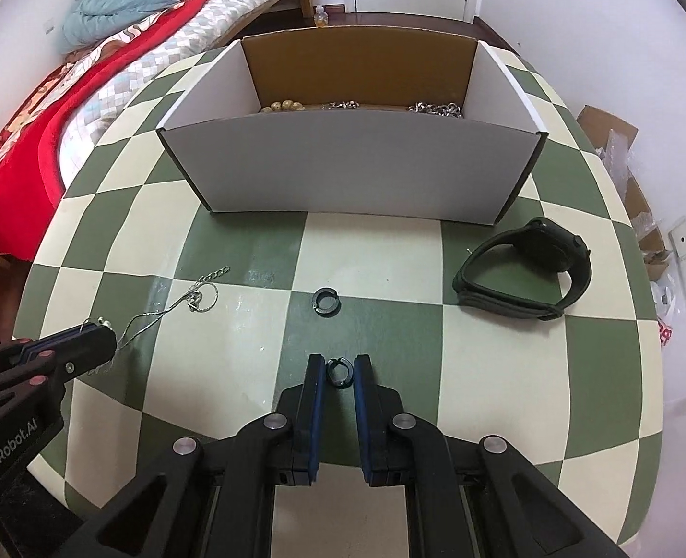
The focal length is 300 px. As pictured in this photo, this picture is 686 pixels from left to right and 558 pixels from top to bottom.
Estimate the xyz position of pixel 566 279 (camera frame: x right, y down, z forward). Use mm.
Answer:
(134, -1, 140)

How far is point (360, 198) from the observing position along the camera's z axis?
0.152 metres

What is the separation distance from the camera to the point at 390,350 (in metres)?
0.133

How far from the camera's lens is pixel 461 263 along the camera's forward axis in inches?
5.84

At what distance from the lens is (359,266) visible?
152mm

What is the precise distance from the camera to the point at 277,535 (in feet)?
0.319

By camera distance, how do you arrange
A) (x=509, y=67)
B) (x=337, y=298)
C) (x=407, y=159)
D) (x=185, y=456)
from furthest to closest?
(x=509, y=67) > (x=337, y=298) > (x=407, y=159) > (x=185, y=456)

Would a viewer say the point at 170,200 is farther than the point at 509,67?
No

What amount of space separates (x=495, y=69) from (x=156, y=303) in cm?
24.7

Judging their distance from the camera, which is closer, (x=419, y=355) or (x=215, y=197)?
(x=419, y=355)

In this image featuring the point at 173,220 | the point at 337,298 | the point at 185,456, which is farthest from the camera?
the point at 173,220

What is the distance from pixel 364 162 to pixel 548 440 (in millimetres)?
165

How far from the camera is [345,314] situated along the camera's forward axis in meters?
0.141

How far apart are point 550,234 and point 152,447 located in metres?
0.234

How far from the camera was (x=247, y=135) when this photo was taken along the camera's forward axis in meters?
0.115

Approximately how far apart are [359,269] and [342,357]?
4.6 centimetres

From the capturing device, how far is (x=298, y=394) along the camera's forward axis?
0.313ft

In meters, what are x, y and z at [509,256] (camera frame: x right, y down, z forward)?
(0.094, -0.013, 0.148)

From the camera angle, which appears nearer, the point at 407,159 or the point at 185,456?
the point at 185,456

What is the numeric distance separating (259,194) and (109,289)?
12.7 cm

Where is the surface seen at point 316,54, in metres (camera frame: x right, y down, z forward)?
(-0.019, -0.165, 0.172)

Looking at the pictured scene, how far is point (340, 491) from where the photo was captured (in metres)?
0.107

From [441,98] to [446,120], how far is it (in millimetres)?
130
